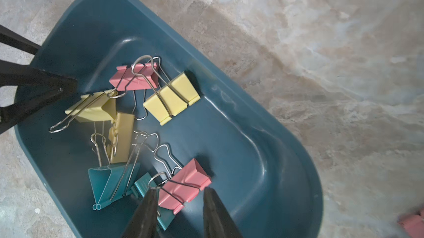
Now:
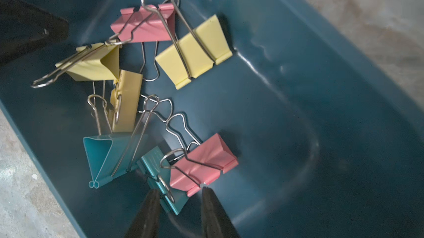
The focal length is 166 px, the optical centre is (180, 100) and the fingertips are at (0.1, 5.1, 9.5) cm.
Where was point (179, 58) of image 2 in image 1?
[161, 103]
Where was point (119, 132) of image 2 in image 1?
[117, 163]
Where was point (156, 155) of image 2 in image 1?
[146, 180]
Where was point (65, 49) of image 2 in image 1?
[72, 97]
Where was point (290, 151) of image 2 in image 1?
[248, 168]
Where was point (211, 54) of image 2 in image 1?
[184, 99]
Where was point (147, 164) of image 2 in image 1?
[140, 188]
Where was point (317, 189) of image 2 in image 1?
[268, 197]
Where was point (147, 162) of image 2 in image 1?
[139, 186]
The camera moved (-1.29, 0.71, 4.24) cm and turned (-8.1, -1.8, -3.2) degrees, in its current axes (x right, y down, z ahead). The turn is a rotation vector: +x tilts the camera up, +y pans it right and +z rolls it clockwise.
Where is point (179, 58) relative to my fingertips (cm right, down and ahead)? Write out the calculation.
In image 1: (161, 103)
Lens distortion: small, but non-square pixels can throw off triangulation
Depth by eye ~ 12.5 cm
Right of the camera ~ -0.1 cm
Down from the camera ~ -3.0 cm
Offset = (right, down, depth) - fingertips = (-0.1, -3.0, 12.5) - (0.1, 5.1, 9.5) = (-0.2, -8.1, 3.0) cm
Between the fingers? no
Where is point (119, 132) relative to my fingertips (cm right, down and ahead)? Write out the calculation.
In image 1: (117, 163)
Lens distortion: small
With the camera's turn undone = (117, 163) rotated by (8.1, 1.8, 3.2) degrees = (123, 134)
Shift in x = 123 - 119 = 4 px, too small to triangulate
Depth by eye ~ 14.3 cm
Right of the camera ~ -5.2 cm
Down from the camera ~ 2.5 cm
Offset = (right, down, depth) - fingertips = (-5.2, 2.5, 14.3) - (0.1, 5.1, 9.5) = (-5.3, -2.6, 4.8) cm
Between the fingers? no
